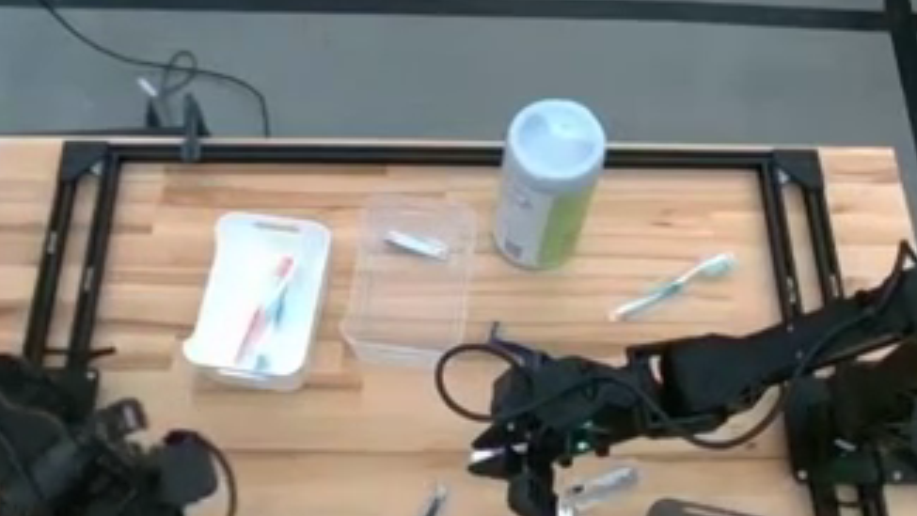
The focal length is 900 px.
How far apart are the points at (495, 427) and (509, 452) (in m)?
0.062
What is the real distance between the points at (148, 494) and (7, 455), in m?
0.157
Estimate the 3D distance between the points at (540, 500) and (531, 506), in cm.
1.2
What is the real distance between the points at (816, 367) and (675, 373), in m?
0.111
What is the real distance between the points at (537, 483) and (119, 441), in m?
0.383
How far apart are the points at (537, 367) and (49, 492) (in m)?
0.470
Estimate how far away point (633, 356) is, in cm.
78.3
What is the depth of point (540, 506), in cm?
80.8
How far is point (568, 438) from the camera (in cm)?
83.3
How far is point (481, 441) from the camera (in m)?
0.930
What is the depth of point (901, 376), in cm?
83.2
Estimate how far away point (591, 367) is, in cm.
74.5
